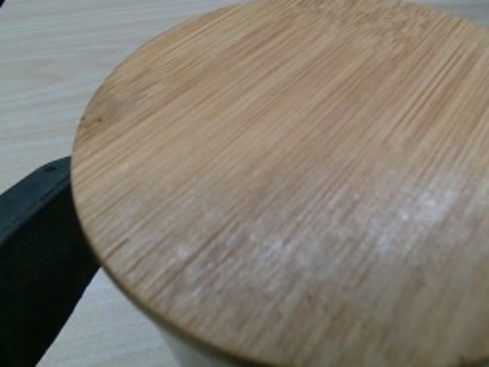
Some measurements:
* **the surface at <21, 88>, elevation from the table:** 0.0 cm
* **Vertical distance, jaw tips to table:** 4.0 cm
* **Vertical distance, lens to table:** 12.5 cm
